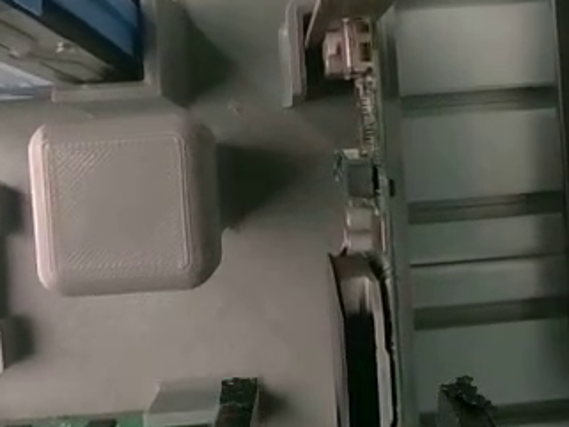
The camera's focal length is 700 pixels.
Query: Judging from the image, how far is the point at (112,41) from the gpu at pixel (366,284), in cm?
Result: approx 9.5 centimetres
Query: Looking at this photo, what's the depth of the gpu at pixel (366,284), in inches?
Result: It's roughly 7.1 inches from the lens.
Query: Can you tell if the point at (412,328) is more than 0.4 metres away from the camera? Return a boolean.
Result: false
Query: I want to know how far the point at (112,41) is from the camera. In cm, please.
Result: The point at (112,41) sits about 19.2 centimetres away.
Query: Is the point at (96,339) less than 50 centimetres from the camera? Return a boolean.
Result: true
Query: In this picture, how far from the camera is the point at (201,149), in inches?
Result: It's roughly 4.5 inches from the lens.
